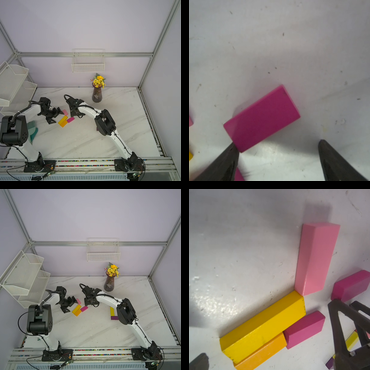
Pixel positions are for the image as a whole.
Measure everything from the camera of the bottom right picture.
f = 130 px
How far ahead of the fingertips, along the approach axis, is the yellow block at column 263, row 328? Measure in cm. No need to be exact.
3 cm
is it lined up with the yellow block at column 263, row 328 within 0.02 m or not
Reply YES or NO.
YES
